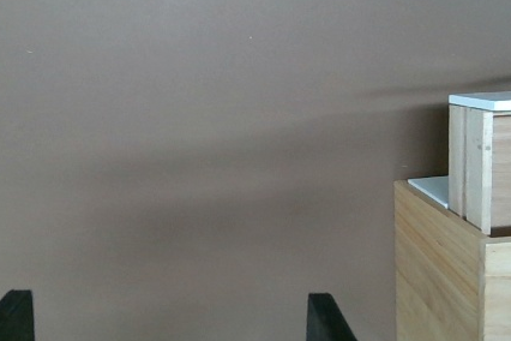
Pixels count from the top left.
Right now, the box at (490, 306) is 39 cm from the gripper tips.
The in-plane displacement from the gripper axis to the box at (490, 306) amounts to 28 cm to the right and 13 cm down.
